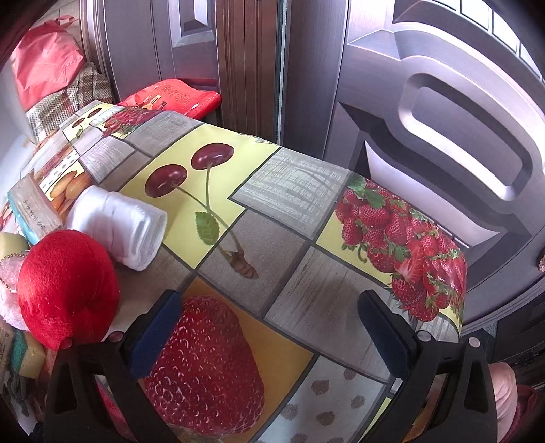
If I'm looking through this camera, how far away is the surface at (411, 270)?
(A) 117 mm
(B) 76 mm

A

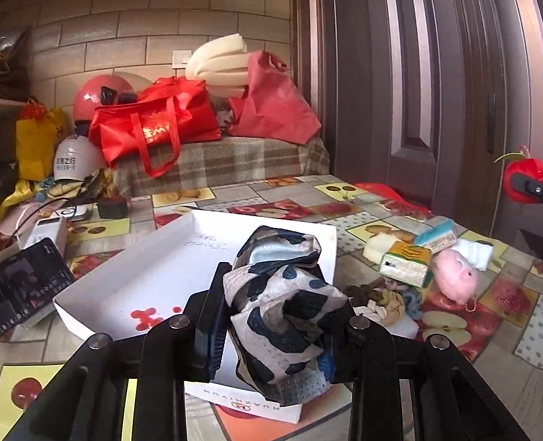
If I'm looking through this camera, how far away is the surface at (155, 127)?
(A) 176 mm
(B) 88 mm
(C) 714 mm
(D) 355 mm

C

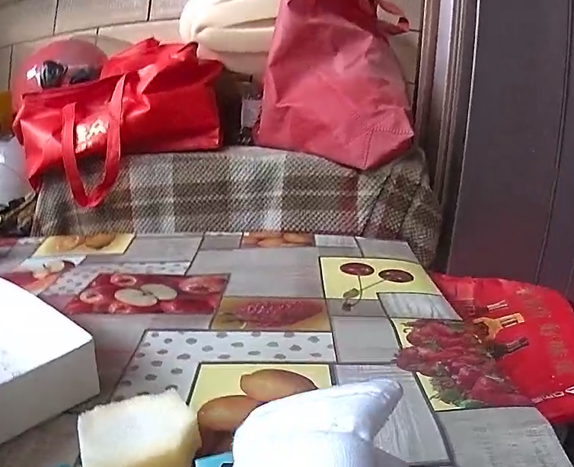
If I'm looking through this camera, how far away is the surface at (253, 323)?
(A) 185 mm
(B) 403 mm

B

